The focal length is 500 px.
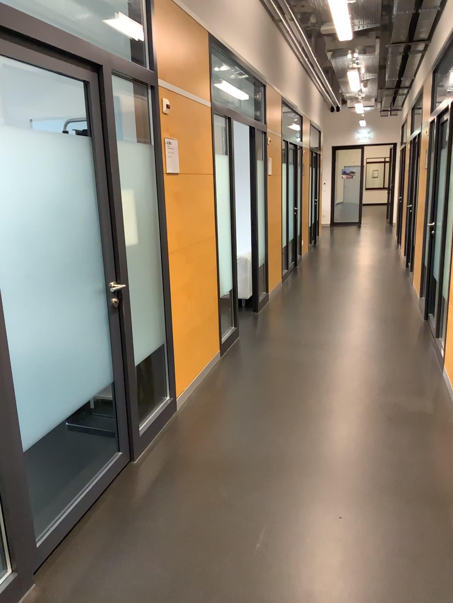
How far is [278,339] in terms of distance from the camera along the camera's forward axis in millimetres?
4773

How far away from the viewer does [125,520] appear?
2305 mm

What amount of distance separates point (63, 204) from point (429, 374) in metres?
2.97

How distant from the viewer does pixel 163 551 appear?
2.11 meters

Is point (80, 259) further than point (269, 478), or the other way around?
point (269, 478)

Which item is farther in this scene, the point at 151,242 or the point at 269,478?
the point at 151,242

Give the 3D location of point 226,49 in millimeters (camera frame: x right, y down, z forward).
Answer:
(9, -2185, 4457)

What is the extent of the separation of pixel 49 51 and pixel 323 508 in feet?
7.63

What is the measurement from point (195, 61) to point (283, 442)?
108 inches

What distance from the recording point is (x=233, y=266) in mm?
4805

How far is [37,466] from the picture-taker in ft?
9.04

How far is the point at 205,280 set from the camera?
394 centimetres

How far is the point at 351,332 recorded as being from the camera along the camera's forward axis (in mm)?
4875

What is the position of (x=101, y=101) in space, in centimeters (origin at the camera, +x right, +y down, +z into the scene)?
(-58, -91, 235)

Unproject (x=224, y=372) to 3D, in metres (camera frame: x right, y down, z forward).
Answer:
(-0.01, 0.63, 4.07)

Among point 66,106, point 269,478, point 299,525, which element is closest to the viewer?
point 299,525

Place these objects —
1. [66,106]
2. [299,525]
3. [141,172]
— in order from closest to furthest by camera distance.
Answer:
[299,525] → [141,172] → [66,106]

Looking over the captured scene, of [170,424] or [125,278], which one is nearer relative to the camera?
[125,278]

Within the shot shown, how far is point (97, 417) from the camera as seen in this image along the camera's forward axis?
3.17 meters

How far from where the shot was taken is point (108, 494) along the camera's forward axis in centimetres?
249

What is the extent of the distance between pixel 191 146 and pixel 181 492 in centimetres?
234

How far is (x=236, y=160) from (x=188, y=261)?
5.01ft

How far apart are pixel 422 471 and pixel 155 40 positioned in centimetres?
284
